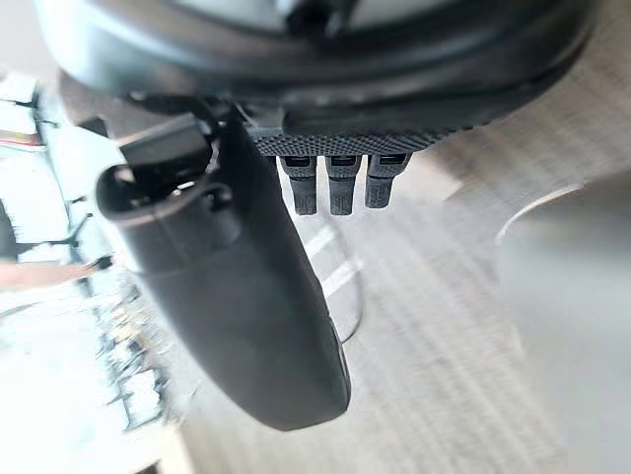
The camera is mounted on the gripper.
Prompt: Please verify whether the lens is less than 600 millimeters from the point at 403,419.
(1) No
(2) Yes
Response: (1)

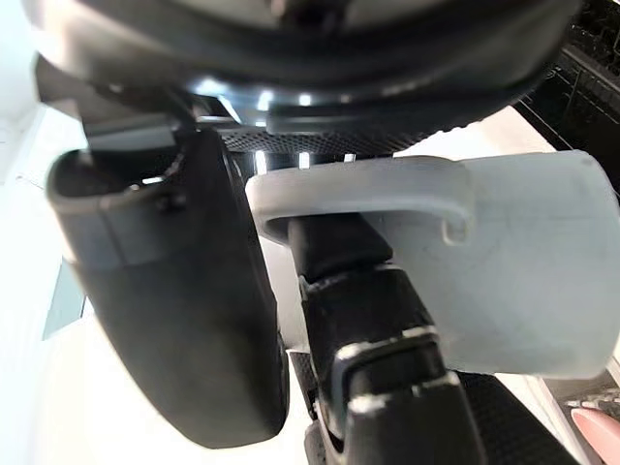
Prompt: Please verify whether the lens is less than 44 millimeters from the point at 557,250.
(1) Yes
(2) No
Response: (2)

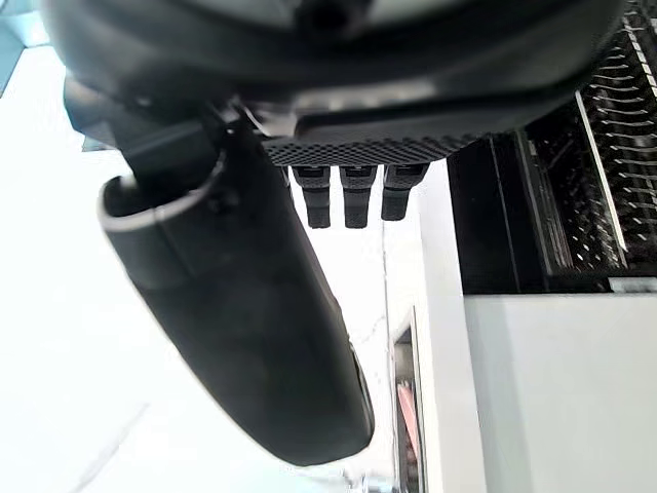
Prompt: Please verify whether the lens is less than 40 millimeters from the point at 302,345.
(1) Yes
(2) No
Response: (2)

